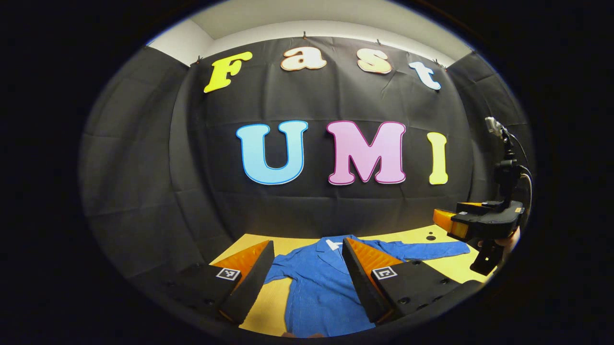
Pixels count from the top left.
> Please report the distance between the lens and the spot at pixel (372,74).
60.3 centimetres
> I'm wondering how far the spot at pixel (424,221) is from the spot at pixel (187,245).
140.3 centimetres
> How much distance lies between the spot at pixel (297,110) and the spot at pixel (384,189), point to point?
57.9 centimetres
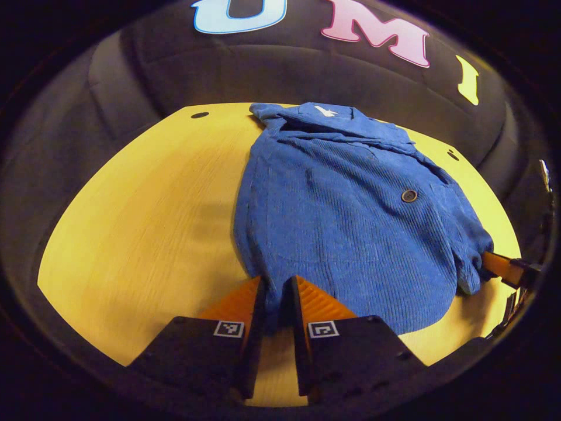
> Please report the distance between the lens and the spot at pixel (339,145).
30.3 centimetres
> I'm wondering how far the spot at pixel (257,86) is from the spot at pixel (287,145).
38.2 centimetres
> How much distance lies between the spot at pixel (339,145) and the spot at pixel (155,141), point to point?
41.1 centimetres
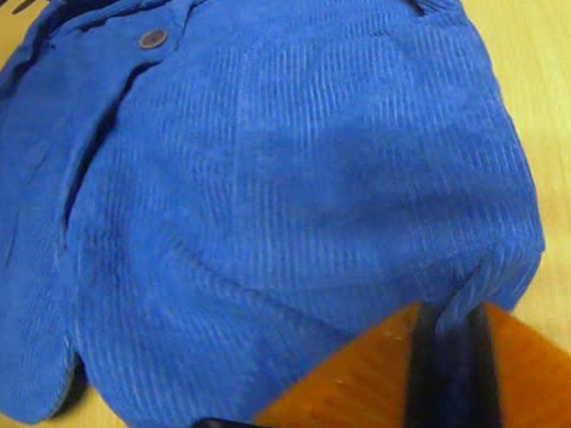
> Please report the distance between the lens and the spot at pixel (148,369).
15.9 centimetres
> I'm wondering how far the spot at pixel (397,236) is from the spot at pixel (218,410).
9.8 centimetres
> How much distance lies between the spot at pixel (264,284) and the spot at pixel (223,270), point to point?
1.9 centimetres
